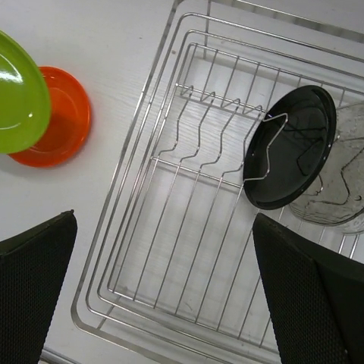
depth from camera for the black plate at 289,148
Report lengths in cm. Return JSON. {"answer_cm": 33.1}
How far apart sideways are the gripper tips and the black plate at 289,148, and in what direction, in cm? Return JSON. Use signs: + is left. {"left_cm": -13.3}
